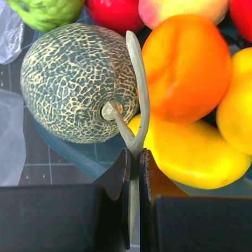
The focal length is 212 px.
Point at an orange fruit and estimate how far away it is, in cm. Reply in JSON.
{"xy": [185, 64], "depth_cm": 14.0}
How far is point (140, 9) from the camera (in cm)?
18.7
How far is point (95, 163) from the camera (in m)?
0.303
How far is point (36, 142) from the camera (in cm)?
37.0
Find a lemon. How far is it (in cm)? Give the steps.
Pixel: (198, 156)
Edge pixels: (189, 185), (205, 123)
Apparent size = √((205 − 189)² + (185 − 123)²) = 64 px
Actual size ≈ 5.6 cm
Depth = focal length × actual size / apparent size = 212 × 5.6 / 64 = 18.5 cm
